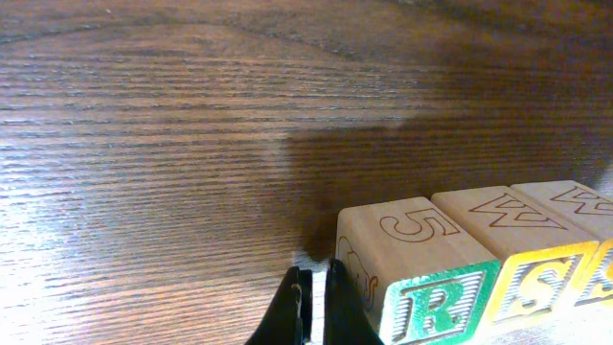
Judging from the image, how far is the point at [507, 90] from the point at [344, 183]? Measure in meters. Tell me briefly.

0.055 m or so.

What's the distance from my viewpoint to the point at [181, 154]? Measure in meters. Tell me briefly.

0.074 m or so.

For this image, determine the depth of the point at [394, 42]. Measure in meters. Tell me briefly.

Estimated at 0.076 m.

